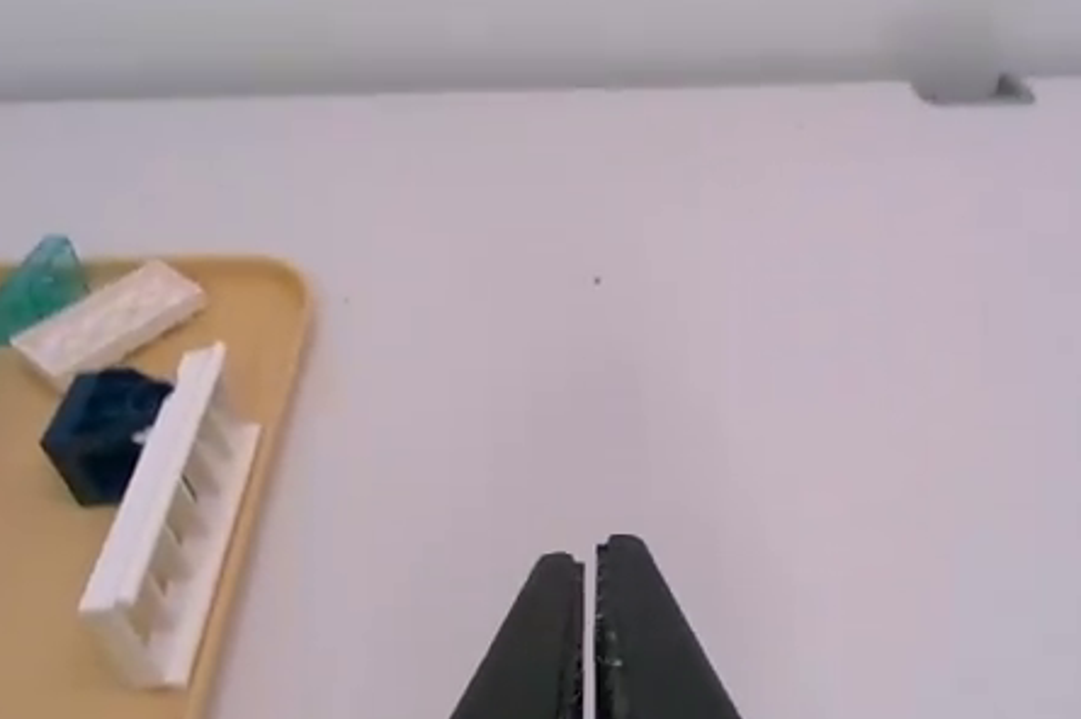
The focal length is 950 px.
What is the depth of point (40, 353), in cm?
34.7
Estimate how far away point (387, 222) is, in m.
0.442
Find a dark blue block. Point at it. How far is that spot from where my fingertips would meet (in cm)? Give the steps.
Where the fingertips would meet: at (591, 596), depth: about 9.5 cm
Dark blue block: at (108, 433), depth: about 29.1 cm
Ahead = object depth - fingertip depth = 29.1 - 9.5 = 19.6 cm
Right of the fingertips: about -14.9 cm
Down from the fingertips: about 2.2 cm
Distance = sqrt(ahead^2 + right^2 + down^2) = sqrt(19.6^2 + (-14.9)^2 + 2.2^2) = 24.7 cm
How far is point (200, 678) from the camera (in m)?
0.256
